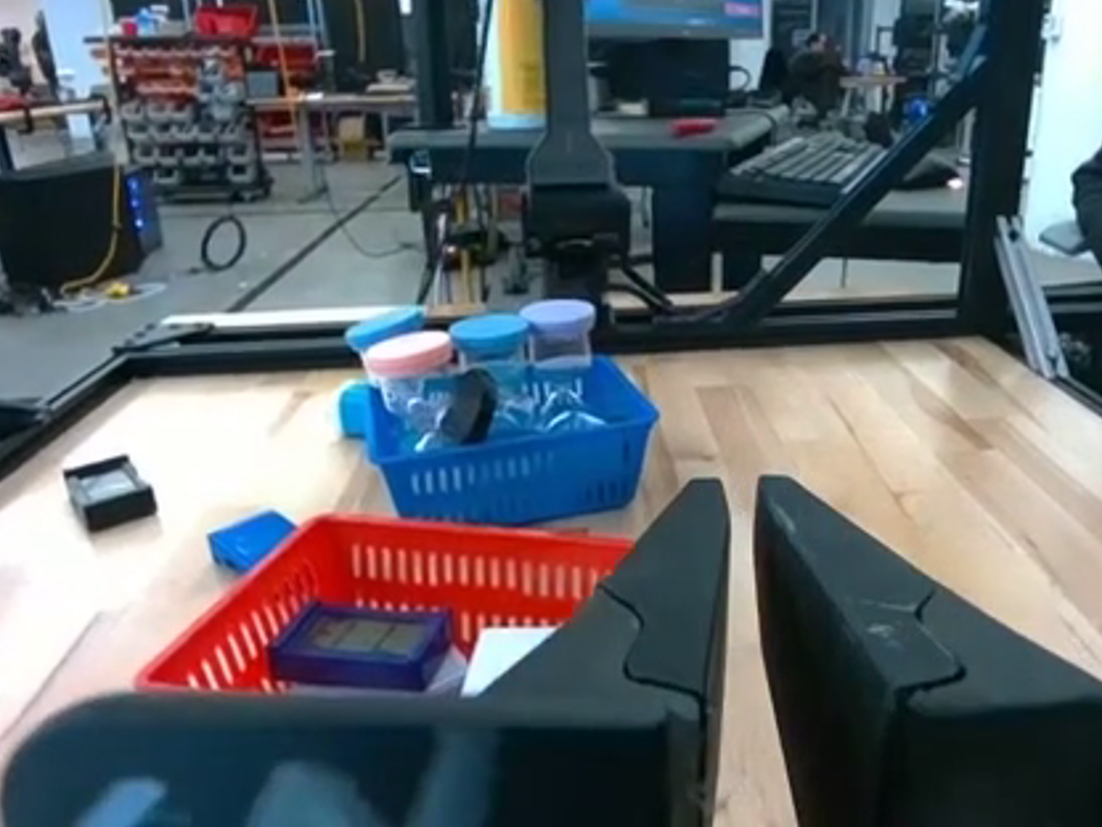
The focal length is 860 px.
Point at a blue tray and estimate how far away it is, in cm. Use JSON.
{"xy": [517, 481], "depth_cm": 45.5}
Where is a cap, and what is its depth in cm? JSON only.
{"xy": [406, 356], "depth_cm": 43.2}
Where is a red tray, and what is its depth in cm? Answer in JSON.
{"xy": [512, 579], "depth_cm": 35.7}
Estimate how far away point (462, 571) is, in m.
0.361
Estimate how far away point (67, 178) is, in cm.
382.2
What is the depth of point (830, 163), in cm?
116.1
